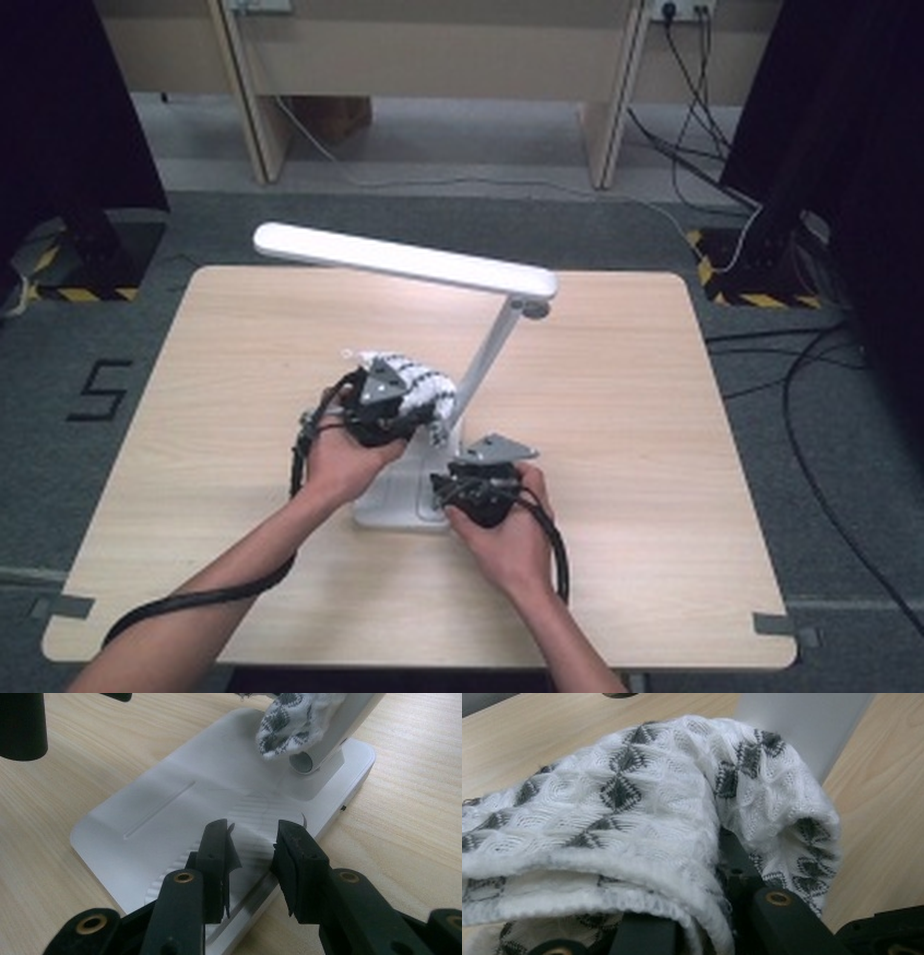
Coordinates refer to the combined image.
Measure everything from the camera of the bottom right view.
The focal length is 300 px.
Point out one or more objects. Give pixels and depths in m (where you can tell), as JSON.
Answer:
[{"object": "stem", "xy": [808, 705]}, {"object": "cloth", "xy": [621, 803], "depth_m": 0.071}]

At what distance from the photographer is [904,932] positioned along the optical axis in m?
0.120

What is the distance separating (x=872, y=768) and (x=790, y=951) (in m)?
0.248

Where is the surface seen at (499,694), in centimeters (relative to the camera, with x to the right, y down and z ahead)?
(-124.0, -82.9, 184.3)

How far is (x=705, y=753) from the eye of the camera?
85 mm

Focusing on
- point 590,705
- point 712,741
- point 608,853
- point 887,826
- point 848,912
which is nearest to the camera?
point 608,853

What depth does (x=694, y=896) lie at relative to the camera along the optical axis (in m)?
0.061

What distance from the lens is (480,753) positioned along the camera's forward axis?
260 mm

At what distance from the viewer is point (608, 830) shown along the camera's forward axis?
64 mm

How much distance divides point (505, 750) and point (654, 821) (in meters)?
0.264

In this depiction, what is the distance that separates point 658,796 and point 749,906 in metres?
0.033

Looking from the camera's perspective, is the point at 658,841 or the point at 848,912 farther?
the point at 848,912

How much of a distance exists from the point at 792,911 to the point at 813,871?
0.044m

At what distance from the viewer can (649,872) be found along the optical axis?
59 mm

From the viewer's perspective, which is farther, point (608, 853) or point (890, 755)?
point (890, 755)

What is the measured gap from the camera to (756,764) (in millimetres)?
92

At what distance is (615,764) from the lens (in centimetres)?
7.4

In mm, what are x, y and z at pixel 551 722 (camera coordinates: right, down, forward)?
(-143, -102, 293)
